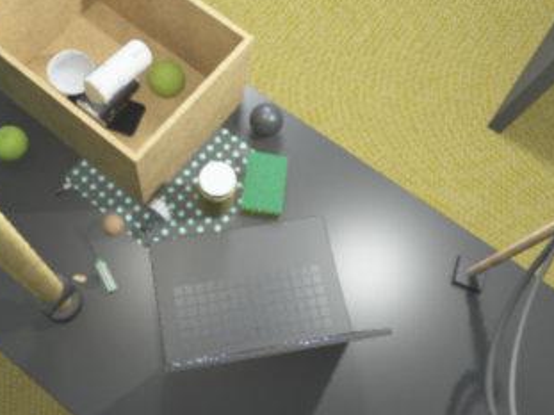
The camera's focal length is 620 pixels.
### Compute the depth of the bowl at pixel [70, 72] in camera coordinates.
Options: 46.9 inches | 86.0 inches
46.9 inches

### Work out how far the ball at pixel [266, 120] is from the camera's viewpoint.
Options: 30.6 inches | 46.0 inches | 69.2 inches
46.0 inches

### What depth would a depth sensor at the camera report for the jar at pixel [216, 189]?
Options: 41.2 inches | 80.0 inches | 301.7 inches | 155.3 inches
41.2 inches

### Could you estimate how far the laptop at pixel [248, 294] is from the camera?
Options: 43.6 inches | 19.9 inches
43.6 inches

